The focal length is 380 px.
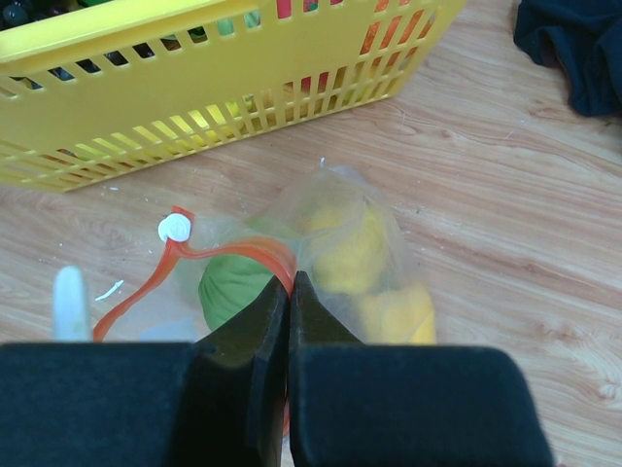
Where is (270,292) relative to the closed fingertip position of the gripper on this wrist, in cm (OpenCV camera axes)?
(-0.5, -0.1, -3.2)

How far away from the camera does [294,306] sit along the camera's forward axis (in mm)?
106

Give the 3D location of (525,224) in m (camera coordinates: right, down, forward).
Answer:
(0.221, -0.007, 0.382)

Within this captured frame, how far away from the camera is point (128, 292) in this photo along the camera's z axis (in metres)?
0.38

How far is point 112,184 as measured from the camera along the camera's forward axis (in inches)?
15.67

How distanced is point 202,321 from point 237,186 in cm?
14.0

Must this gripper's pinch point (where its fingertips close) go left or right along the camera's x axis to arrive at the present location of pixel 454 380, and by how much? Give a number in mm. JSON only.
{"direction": "right", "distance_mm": 19}

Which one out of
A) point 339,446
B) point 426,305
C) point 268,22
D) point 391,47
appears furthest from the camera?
point 426,305

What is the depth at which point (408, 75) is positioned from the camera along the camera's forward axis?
0.35 metres

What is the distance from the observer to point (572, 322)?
366mm

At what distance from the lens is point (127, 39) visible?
176mm

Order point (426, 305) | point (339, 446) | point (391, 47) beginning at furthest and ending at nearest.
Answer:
point (426, 305) → point (391, 47) → point (339, 446)

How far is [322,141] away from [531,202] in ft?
0.74

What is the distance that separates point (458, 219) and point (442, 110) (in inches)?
4.67

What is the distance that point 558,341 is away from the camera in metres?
0.36

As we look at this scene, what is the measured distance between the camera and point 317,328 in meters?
0.09

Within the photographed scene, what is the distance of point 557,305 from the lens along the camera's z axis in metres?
0.37

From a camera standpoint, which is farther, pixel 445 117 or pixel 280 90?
pixel 445 117

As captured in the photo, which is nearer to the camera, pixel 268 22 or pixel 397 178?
pixel 268 22

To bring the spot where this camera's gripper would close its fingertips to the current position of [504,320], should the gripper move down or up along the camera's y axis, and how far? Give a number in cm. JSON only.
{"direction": "down", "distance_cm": 6.8}

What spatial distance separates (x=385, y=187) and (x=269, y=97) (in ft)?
0.49

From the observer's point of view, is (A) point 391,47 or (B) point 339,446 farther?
(A) point 391,47

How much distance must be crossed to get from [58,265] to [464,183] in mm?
427

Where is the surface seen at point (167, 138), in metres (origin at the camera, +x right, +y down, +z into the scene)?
(-0.123, -0.081, 0.329)

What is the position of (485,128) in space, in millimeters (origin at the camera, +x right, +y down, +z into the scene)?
(188, -108, 398)

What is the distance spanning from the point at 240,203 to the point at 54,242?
19.8 centimetres

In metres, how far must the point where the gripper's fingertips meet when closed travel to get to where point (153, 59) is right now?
0.15
